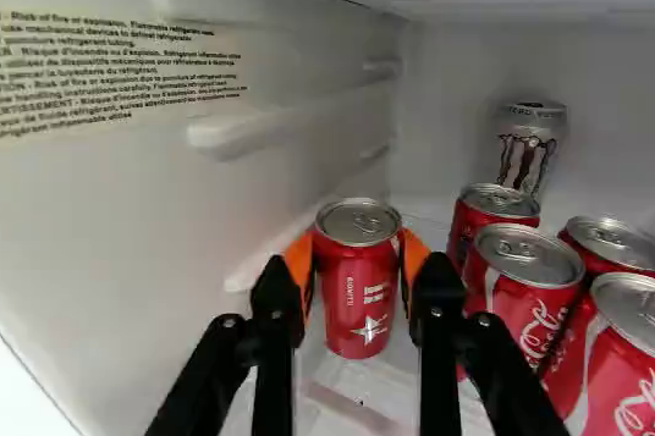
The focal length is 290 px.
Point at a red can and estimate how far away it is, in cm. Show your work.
Location: (356, 242)
Endpoints: (319, 278), (396, 278)
Size in pixels = 396 - 319 = 77 px
Actual size ≈ 4.0 cm
Distance = focal length × actual size / size in pixels = 290 × 4.0 / 77 = 15.1 cm
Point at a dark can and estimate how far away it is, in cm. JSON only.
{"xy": [607, 243], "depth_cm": 16.7}
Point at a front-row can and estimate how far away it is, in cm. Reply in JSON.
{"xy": [521, 274], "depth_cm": 14.0}
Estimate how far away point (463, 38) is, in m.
0.30
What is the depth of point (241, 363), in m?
0.12
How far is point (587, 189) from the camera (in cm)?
30.2
